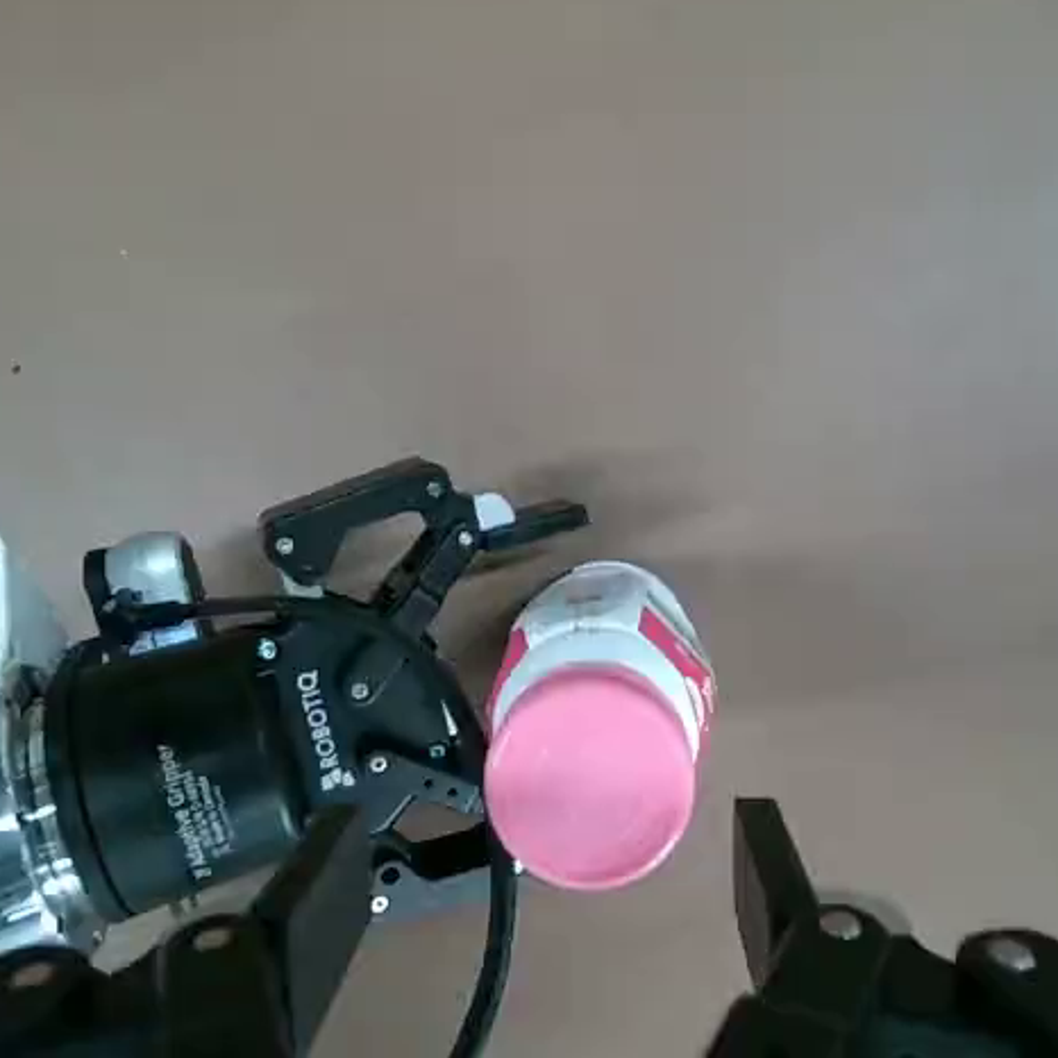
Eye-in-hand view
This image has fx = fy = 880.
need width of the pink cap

3.7 centimetres

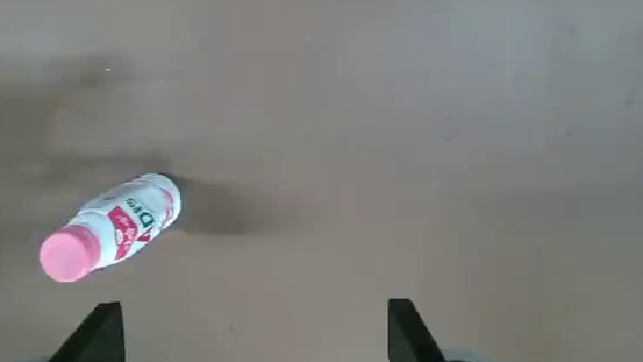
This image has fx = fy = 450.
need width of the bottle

6.0 centimetres

